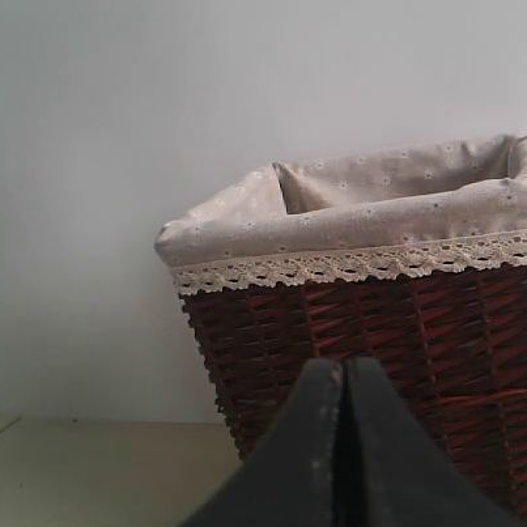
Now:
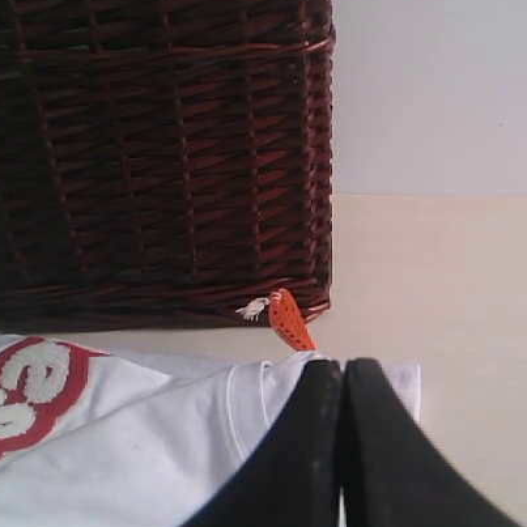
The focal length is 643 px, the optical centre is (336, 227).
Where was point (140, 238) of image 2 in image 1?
out of view
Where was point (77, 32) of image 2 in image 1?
hidden
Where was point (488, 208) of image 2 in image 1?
out of view
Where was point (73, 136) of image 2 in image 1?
hidden
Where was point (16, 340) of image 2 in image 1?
out of view
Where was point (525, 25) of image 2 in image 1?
out of view
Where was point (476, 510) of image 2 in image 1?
on the gripper
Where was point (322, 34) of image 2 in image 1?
out of view
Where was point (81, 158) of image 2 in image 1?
hidden
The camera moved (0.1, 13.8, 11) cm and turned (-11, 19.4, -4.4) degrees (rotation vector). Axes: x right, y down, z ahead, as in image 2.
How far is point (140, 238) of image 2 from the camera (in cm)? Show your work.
Same point in image 1: out of view, so can't triangulate
Depth ≈ 44.6 cm
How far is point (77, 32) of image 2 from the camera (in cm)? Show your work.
Same point in image 1: hidden, so can't triangulate
Depth ≈ 37.9 cm
